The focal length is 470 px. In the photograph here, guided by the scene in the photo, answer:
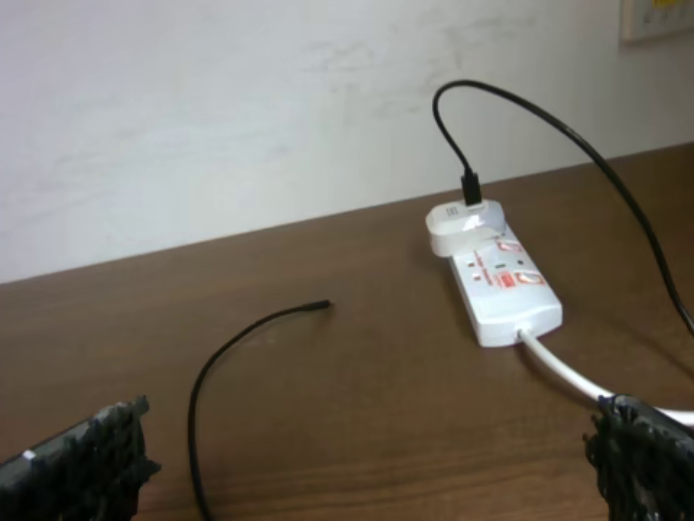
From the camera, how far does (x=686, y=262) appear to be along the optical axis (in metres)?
0.37

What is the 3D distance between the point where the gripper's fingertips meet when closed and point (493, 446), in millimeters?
209

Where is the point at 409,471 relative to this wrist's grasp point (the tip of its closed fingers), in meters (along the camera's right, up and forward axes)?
(0.032, -0.088, 0.176)

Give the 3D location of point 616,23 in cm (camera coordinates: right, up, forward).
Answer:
(30.4, 26.6, 50.8)

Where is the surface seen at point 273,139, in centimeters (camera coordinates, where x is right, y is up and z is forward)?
(-8.8, 14.8, 57.8)

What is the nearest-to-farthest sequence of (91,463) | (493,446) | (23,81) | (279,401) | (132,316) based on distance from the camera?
1. (91,463)
2. (493,446)
3. (279,401)
4. (132,316)
5. (23,81)

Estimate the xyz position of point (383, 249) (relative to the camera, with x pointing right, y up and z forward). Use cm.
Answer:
(4.1, 1.2, 51.0)

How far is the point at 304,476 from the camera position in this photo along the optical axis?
0.28 m

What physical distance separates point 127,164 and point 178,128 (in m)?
0.08

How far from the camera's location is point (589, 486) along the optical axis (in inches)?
9.33

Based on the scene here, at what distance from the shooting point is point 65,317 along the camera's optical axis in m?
0.55

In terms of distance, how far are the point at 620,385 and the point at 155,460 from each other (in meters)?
0.31

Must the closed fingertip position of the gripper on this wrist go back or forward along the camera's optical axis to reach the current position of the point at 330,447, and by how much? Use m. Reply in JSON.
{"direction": "forward", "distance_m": 0.205}

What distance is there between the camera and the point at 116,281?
0.60 m

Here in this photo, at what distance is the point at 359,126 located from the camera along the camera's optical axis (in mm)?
570

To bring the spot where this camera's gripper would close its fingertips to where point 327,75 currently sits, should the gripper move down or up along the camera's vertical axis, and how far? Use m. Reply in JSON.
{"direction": "up", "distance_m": 0.247}

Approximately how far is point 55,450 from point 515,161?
0.60m

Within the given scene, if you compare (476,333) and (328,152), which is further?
(328,152)

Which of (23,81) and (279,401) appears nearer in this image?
(279,401)

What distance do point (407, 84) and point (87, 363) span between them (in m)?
0.45

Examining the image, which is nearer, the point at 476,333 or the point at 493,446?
the point at 493,446

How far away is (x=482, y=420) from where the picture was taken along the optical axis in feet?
0.95

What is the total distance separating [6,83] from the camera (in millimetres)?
550

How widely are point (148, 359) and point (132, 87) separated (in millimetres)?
319

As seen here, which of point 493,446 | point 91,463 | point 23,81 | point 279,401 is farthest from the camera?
point 23,81

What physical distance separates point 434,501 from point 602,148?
508 mm

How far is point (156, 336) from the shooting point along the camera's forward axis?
0.47m
